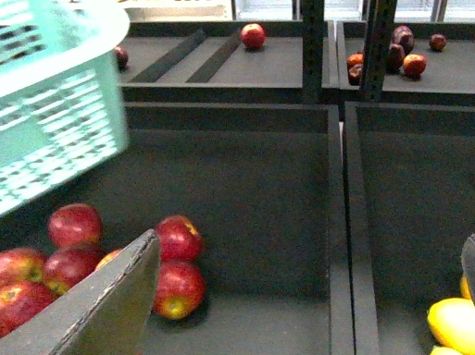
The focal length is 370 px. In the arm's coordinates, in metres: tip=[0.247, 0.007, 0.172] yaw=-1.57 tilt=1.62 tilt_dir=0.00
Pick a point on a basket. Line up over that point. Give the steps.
Basket: pixel (55, 122)
Where the gripper would land: below the picture
Error right in the picture ≈ -0.231 m
Error up in the picture ≈ 0.258 m
Picture right, in the arm's axes = (cos(yaw), sin(yaw)) = (cos(-1.57), sin(-1.57)) = (0.001, -1.000)
Picture up, in the arm's axes = (-sin(yaw), cos(yaw)) = (1.000, 0.001)
Move = error right × picture right + error up × picture up = -0.231 × (0.001, -1.000) + 0.258 × (1.000, 0.001) = (0.258, 0.231) m
New position = tip + move = (0.247, 0.007) + (0.258, 0.231) = (0.505, 0.238) m
Distance to move = √(0.258² + 0.231²) = 0.346 m
Lined up before moving (within 0.02 m)? 0.346 ≥ 0.02, so no
